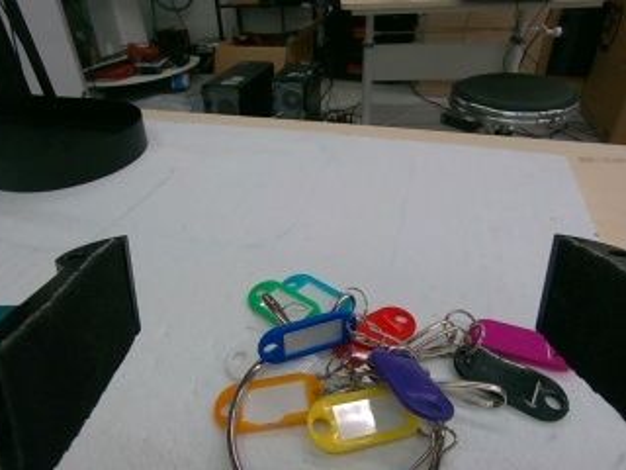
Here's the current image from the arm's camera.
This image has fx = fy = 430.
**Checking: how far is the black oval tray seen at <8, 138> from the point at <415, 257>? In inches, please. Round it.**
18 in

**Work out how far the point at <482, 83> is from the camera's viewpoint. In inches, please. Round it.**
48 in

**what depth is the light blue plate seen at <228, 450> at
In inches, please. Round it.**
I don't see the light blue plate anywhere in the frame.

**What is the distance between the camera and the point at <558, 65>? In inches, please. Round it.**
88 in

